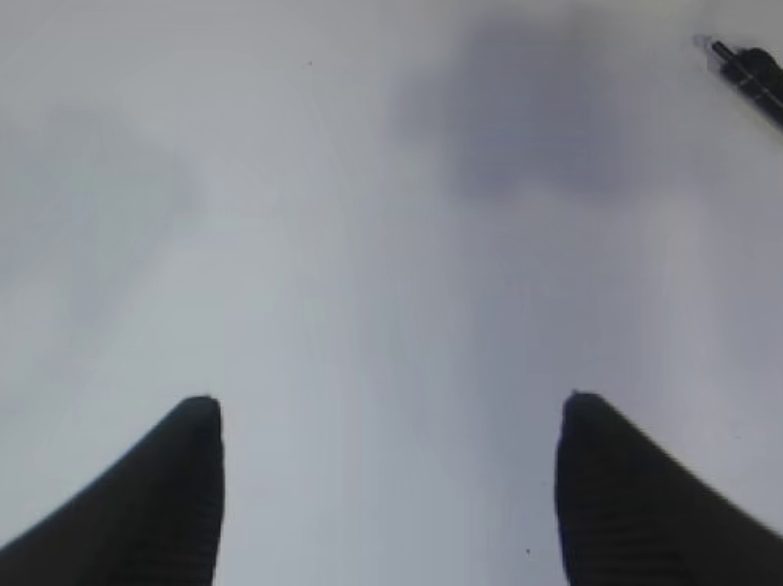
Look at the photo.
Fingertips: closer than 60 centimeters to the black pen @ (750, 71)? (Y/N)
Y
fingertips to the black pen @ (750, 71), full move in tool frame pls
right by 13.5 centimeters, up by 3.0 centimeters, forward by 19.2 centimeters
